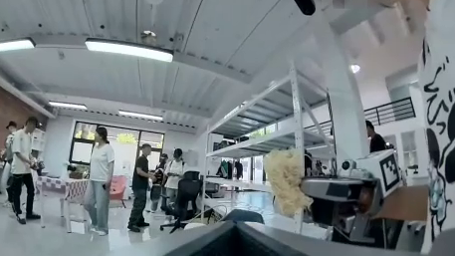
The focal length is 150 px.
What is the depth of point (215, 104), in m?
4.023
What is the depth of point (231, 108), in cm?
360.7
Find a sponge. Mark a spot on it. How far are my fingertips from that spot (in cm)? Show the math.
Where the fingertips would meet: pixel (241, 216), depth ~ 11.0 cm
Sponge: pixel (285, 181), depth ~ 19.1 cm
Ahead = object depth - fingertip depth = 19.1 - 11.0 = 8.1 cm
Right of the fingertips ~ 6.4 cm
Down from the fingertips ~ -0.8 cm
Straight-line distance = sqrt(ahead**2 + right**2 + down**2) = sqrt(8.1**2 + 6.4**2 + (-0.8)**2) = 10.4 cm
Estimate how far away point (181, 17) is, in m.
1.489
